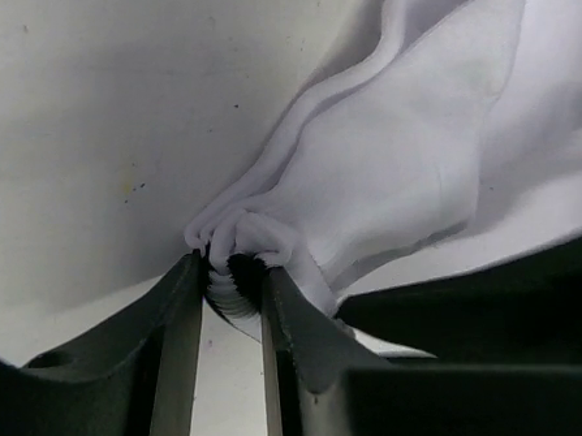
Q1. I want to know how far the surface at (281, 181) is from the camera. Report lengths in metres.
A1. ~0.153 metres.

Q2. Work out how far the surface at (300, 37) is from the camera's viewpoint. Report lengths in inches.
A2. ~5.1 inches.

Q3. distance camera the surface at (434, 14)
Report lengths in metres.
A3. ~0.148 metres.

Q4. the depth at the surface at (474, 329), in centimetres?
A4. ~17.7 centimetres.

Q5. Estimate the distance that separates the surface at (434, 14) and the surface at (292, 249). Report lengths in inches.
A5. ~3.1 inches.

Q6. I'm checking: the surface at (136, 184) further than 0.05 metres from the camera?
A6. Yes.

